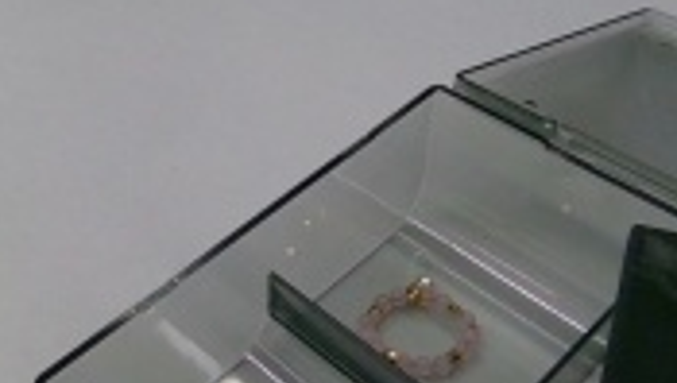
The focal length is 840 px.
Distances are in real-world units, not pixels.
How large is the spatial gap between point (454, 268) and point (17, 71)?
169mm

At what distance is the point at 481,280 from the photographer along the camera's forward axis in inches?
8.91

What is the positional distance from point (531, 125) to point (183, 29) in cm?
14.6

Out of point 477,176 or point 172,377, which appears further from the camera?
point 477,176

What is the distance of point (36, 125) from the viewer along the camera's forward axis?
10.59 inches

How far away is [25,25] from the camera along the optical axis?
30.9cm

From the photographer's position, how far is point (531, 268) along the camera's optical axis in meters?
0.227

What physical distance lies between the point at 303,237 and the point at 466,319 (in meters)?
0.048

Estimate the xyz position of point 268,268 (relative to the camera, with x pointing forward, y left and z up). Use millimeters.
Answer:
(195, 17, -18)

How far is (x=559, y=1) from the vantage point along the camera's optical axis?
1.031ft

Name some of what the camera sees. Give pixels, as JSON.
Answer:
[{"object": "small pink beaded ring", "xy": [415, 323]}]

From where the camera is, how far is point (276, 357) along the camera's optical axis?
0.206 metres

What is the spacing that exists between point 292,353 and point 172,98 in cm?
11.0

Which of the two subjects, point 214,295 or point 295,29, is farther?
point 295,29

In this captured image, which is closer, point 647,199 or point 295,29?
point 647,199

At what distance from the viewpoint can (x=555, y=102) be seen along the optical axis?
274 mm

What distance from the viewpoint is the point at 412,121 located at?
0.699 ft

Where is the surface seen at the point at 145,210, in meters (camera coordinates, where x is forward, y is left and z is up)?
(0.243, 0.057, -0.006)
